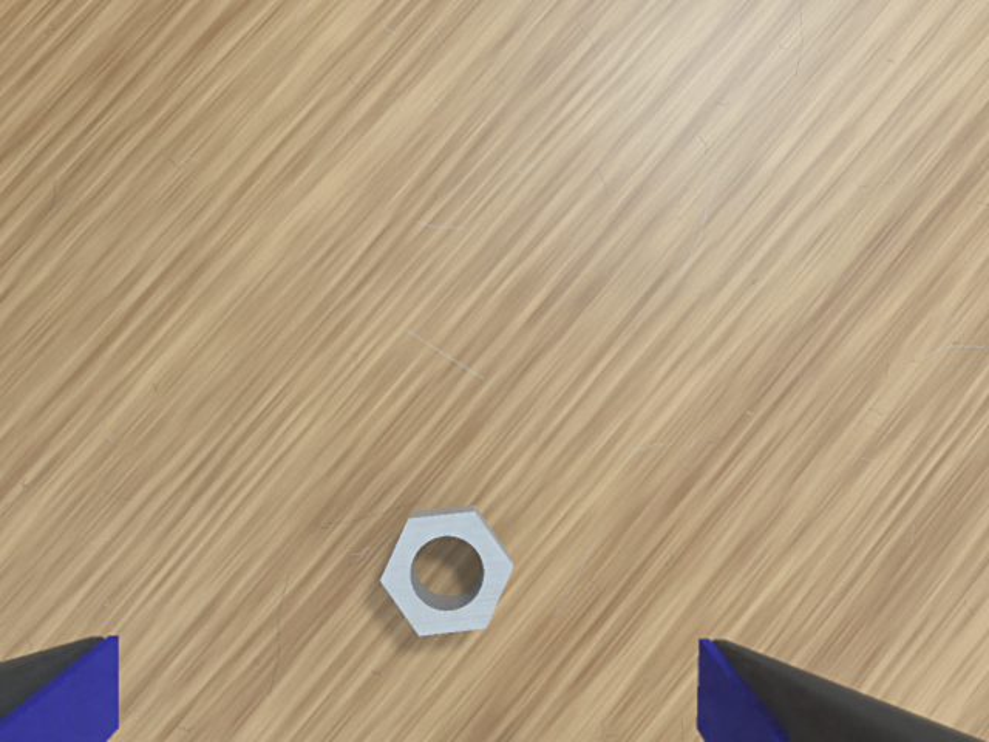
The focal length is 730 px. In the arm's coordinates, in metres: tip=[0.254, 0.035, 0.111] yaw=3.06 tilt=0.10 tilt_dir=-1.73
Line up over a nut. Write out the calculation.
Nut: pixel (430, 603)
Spot straight below the gripper: (432, 580)
Offset right in the image ≈ 0.000 m
Offset up in the image ≈ -0.003 m
Image right, in the arm's axes = (cos(yaw), sin(yaw)) = (cos(3.06), sin(3.06)) = (-0.997, 0.082)
Image up, in the arm's axes = (-sin(yaw), cos(yaw)) = (-0.082, -0.997)
Move = offset right * image right + offset up * image up = 0.000 * (-0.997, 0.082) + (-0.003) * (-0.082, -0.997) = (0.000, 0.003) m
Target = tip + move = (0.254, 0.035) + (0.000, 0.003) = (0.254, 0.038) m
Length of the move = sqrt(0.000^2 + 0.003^2) = 0.003 m
Lined up before moving (within 0.02 m)? 0.003 < 0.02, so yes
